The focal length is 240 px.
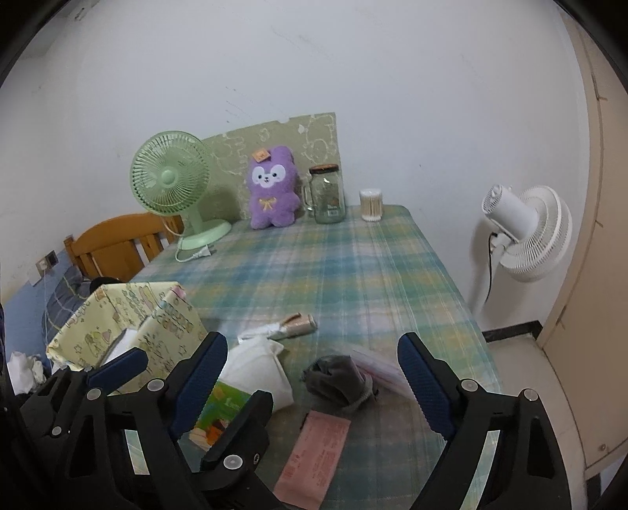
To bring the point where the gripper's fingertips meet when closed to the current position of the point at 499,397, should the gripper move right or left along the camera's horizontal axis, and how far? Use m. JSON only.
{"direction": "right", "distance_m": 0.062}

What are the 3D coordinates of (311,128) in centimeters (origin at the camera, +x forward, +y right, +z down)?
(57.7, -0.2, -38.5)

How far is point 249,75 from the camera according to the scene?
1.622 feet

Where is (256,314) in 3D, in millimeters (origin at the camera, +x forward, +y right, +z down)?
(341, -81, 64)

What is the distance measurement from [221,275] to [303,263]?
165 millimetres

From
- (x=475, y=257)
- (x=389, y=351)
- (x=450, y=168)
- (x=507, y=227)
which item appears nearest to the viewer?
(x=389, y=351)

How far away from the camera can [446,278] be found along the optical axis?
0.344 meters

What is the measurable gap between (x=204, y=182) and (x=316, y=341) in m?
0.473

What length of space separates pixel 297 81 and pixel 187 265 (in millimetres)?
559

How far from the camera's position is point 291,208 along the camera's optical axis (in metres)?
0.611

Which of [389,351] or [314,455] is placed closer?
[314,455]

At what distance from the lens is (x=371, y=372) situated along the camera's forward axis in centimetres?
20.2

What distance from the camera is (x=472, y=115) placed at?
0.478 m

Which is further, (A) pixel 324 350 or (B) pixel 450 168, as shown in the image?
(B) pixel 450 168

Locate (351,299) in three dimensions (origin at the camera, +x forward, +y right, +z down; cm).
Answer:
(34.0, 5.6, 4.2)

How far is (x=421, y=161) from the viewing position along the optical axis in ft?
1.925

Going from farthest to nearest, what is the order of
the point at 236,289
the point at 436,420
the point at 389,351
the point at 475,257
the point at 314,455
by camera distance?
the point at 475,257
the point at 236,289
the point at 389,351
the point at 314,455
the point at 436,420

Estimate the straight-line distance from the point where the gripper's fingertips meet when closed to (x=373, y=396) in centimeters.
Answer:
10.2

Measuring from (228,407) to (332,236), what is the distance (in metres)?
0.422

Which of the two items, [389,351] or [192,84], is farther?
[192,84]

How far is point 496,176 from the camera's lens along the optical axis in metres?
0.560

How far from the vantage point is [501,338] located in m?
0.935

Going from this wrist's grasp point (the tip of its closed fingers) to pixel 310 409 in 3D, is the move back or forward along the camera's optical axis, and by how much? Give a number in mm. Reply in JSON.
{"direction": "forward", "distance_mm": 77}

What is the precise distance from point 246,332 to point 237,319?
6.7 cm

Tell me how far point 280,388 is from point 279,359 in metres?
0.055

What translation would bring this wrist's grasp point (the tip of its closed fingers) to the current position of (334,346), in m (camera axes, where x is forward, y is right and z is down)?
(0.143, 0.026, 0.052)

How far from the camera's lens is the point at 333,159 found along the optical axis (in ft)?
2.031
